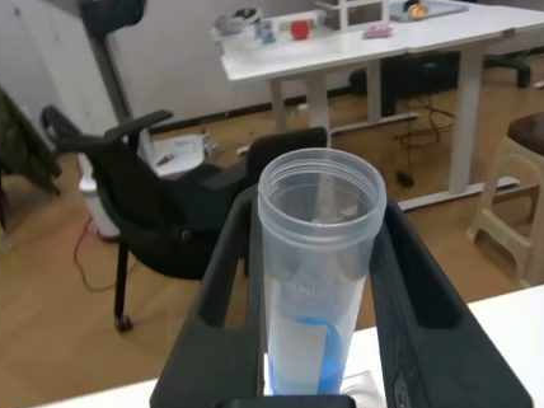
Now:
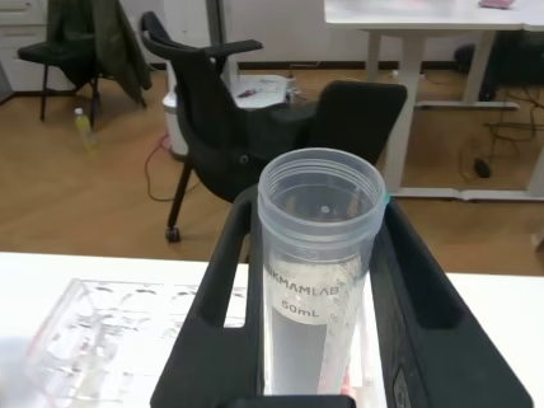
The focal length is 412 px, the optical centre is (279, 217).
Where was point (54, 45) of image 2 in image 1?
out of view
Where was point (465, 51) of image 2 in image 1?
[358, 74]
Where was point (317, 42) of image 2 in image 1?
[221, 95]
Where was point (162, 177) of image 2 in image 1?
[96, 264]
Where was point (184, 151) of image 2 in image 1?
[115, 232]
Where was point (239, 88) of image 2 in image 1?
[156, 156]
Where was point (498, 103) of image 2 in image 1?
[401, 115]
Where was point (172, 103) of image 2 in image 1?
[90, 187]
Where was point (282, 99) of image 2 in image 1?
[202, 158]
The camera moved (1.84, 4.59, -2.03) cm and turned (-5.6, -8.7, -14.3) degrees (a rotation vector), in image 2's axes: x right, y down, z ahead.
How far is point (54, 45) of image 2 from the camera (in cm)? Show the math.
Match in image 1: out of view, so can't triangulate
Estimated depth ≈ 225.6 cm
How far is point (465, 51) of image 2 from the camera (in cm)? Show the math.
Match in image 1: (358, 74)
Lens distortion: small
Without the rotation = (358, 74) rotated by (5.6, 8.7, 14.3) degrees = (471, 54)
Disparity in x = 471 − 465 = 6 px, too small to triangulate
Estimated depth ≈ 277.2 cm
